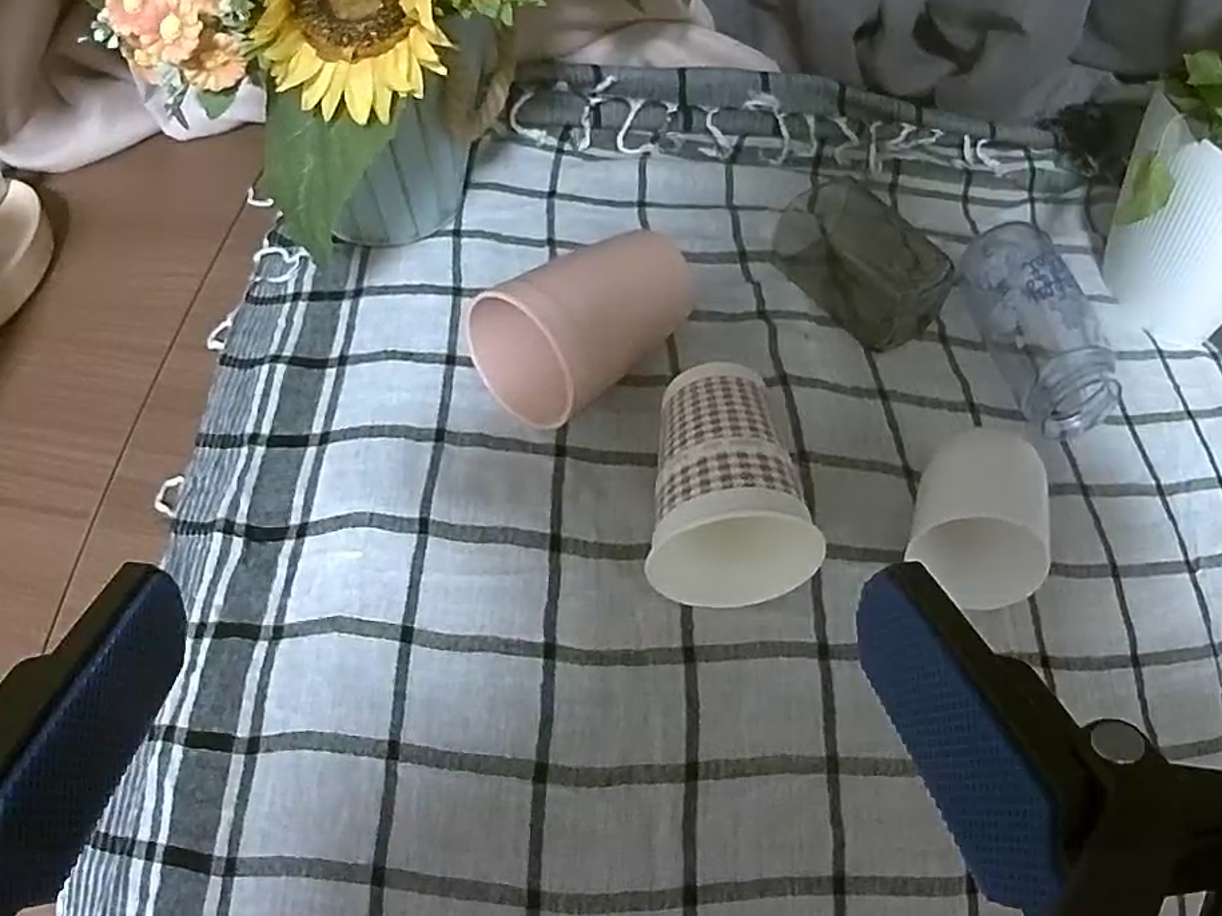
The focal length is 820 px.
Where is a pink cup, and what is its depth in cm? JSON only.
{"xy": [570, 325], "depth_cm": 38.0}
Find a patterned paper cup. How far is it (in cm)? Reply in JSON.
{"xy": [733, 524], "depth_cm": 31.0}
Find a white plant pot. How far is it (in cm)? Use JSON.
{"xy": [1179, 270], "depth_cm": 41.7}
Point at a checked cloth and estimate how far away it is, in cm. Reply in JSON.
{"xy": [466, 843], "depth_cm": 27.6}
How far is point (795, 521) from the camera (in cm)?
30.3
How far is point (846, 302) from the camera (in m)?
0.47
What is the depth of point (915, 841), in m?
0.26
